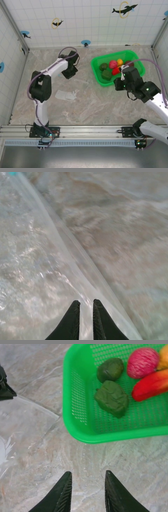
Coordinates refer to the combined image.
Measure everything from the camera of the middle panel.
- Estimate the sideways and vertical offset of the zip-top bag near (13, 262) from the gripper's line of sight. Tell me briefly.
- Move the gripper 72 mm left and 7 mm up.
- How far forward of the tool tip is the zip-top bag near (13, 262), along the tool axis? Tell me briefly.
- Something like 51 mm.
